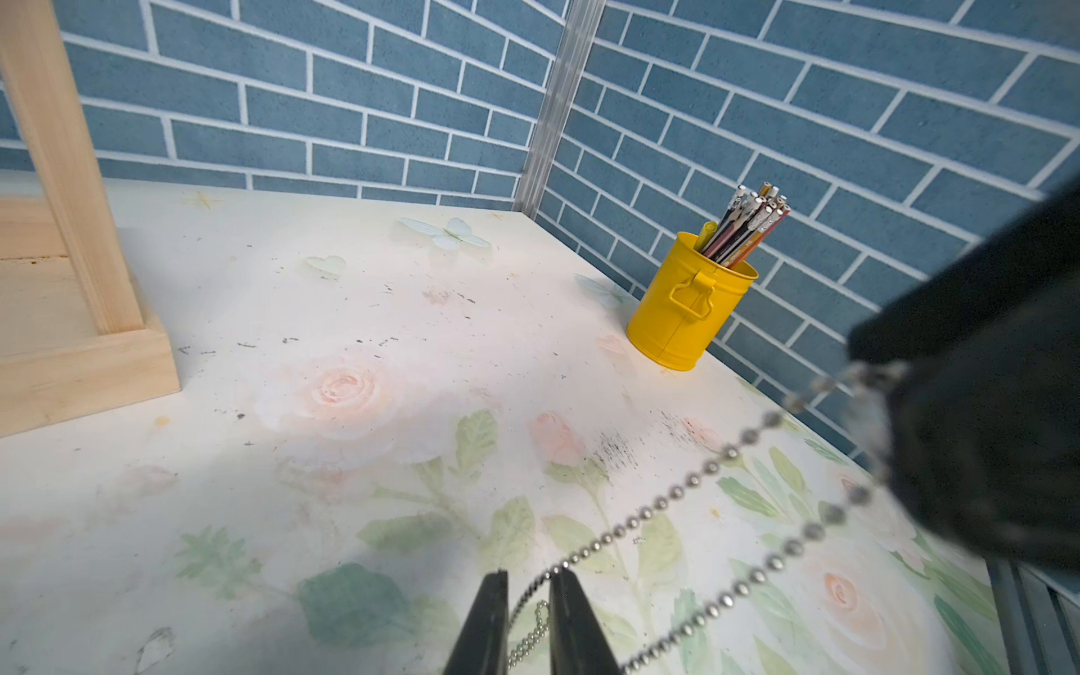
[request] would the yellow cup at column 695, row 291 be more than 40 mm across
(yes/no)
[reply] yes
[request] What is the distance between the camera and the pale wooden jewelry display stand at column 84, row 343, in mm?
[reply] 169 mm
